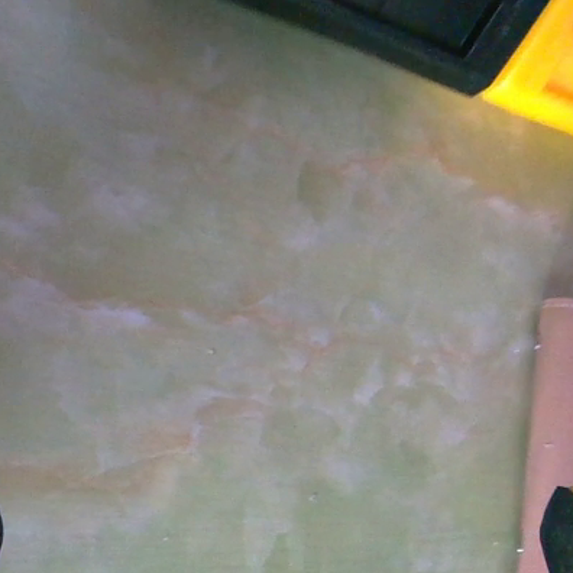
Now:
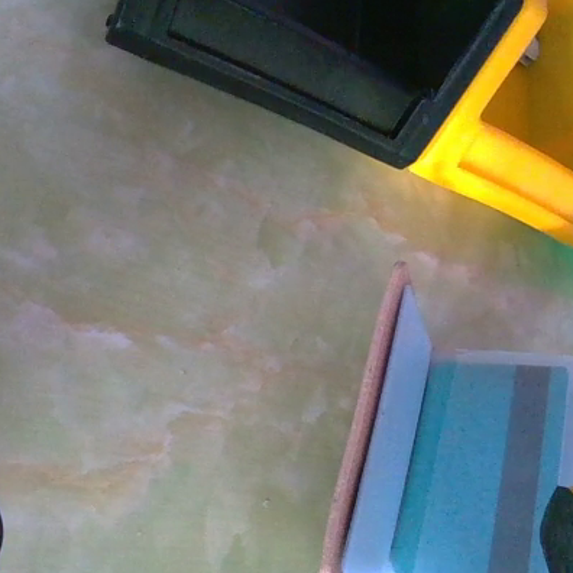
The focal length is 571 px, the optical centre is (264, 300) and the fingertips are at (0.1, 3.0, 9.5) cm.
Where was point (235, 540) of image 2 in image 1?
[278, 541]
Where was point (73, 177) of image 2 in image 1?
[71, 125]
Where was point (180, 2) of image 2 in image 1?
out of view
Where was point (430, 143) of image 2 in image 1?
[509, 62]
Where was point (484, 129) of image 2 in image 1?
out of view
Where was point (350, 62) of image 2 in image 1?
out of view
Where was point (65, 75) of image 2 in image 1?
[57, 0]
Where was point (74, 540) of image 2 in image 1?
[92, 548]
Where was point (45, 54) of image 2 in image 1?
out of view
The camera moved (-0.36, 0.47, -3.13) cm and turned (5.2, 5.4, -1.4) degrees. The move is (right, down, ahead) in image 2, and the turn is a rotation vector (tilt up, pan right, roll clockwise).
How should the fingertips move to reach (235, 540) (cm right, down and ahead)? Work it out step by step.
Same point in image 1: (278, 541)
Lens distortion: small
With the camera's turn undone = (278, 541) rotated by (-5.2, -5.4, 1.4) degrees = (217, 605)
Parallax in y = 605 - 540 = 65 px
Pixels from centre = 605 - 300 = 305 px
Depth = (focal length * move down - pixels from centre * move ahead) / parallax = (571 * 0.47 - 305 * (-3.13)) / 65 = (268.37 - (-954.65)) / 65 = 1223.02 / 65 = 18.8 cm
Right of the camera = (x - centre x) * depth / focal length = (235 - 264) * 18.8 / 571 = -1.0 cm
Down from the camera = (y - centre y) * depth / focal length = (540 - 300) * 18.8 / 571 = 7.9 cm
From the fingertips = (right, down, depth) - fingertips = (-1.0, 7.9, 18.8) - (0.1, 3.0, 9.5) = (-1.1, 4.9, 9.3) cm
Between the fingers? no
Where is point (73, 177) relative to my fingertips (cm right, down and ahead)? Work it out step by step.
Same point in image 1: (71, 125)
Lens distortion: small
With the camera's turn undone = (71, 125) rotated by (-5.2, -5.4, 1.4) degrees = (18, 170)
Parallax in x = 18 - 73 = -55 px
Pixels from centre = 18 - 264 = -246 px
Depth = (focal length * move right - pixels from centre * move ahead) / parallax = (571 * (-0.36) - (-246) * (-3.13)) / (-55) = (-205.56 - 769.98) / (-55) = -975.54 / (-55) = 17.7 cm
Right of the camera = (x - centre x) * depth / focal length = (73 - 264) * 17.7 / 571 = -5.9 cm
Down from the camera = (y - centre y) * depth / focal length = (177 - 300) * 17.7 / 571 = -3.8 cm
From the fingertips = (right, down, depth) - fingertips = (-5.9, -3.8, 17.7) - (0.1, 3.0, 9.5) = (-6.0, -6.8, 8.2) cm
Between the fingers? no
